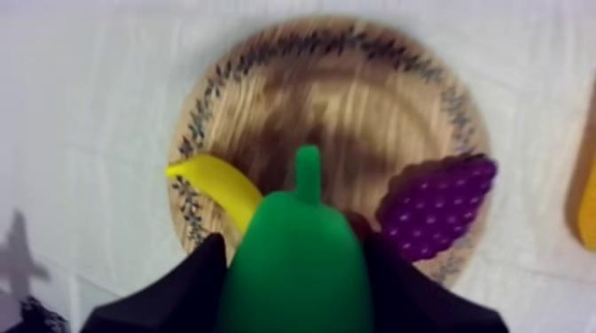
- Along the viewing direction, how far away is point (x=74, y=290)?
- Somewhere near 14.6 inches.
- Distance of point (x=537, y=72) from camera < 6 inches? Write 1 for yes and 0 for no.
- 0
- Distance of the board at (x=355, y=96) from the lens?
- The depth is 11.8 inches.
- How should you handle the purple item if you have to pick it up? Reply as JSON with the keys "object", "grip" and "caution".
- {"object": "purple bunch of grapes", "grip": "close gently across its narrower sides", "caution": "its bumpy surface may make the hold uneven, so check that it is steady before lifting"}
- Distance of point (x=367, y=49) relative to the board at (x=355, y=96)?
- Roughly 1.8 inches.
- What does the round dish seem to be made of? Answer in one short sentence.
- It seems to be made of wood.
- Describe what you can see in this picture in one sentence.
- A green, stemmed toy fruit or vegetable is between dark gripper fingers above a round wood-look plate with a leafy border, which also holds a yellow banana and a purple bunch of grapes, all on a white covering.
